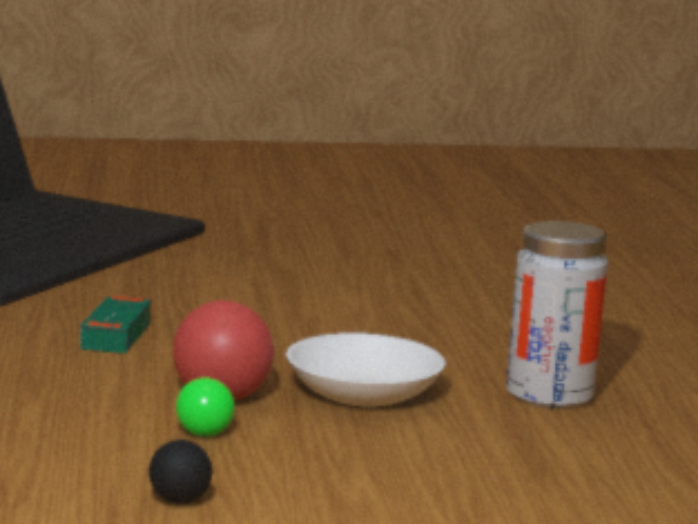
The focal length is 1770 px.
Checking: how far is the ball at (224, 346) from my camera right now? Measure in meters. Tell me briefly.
Looks like 1.23m.
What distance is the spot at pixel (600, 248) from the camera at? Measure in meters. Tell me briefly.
1.28m.
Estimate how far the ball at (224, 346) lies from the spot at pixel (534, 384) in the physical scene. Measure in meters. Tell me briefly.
The distance is about 0.23m.
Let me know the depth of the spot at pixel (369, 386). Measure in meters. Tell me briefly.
The depth is 1.25m.
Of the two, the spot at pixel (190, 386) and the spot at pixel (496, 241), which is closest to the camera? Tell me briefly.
The spot at pixel (190, 386) sits closer.
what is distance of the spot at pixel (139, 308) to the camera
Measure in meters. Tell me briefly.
The depth is 1.41m.
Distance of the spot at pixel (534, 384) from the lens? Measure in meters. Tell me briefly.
The spot at pixel (534, 384) sits about 1.29m away.
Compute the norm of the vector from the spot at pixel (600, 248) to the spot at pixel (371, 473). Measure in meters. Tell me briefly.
Around 0.25m.
